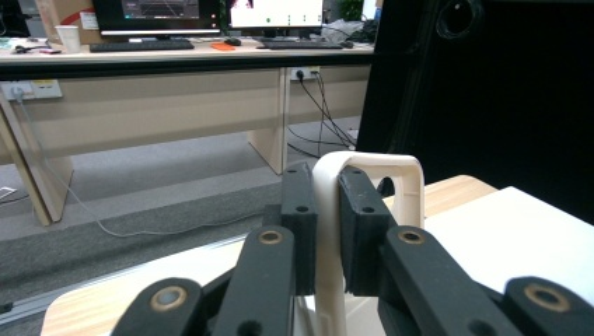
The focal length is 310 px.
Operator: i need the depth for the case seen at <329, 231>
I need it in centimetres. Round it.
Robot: 10 centimetres
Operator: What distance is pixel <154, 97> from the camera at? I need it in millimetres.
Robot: 1400 millimetres
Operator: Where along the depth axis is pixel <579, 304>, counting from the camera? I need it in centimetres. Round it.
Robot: 5 centimetres
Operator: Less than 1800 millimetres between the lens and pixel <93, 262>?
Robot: yes
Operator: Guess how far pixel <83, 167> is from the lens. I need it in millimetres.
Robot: 1921 millimetres
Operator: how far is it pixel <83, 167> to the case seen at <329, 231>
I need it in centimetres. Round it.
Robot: 228 centimetres
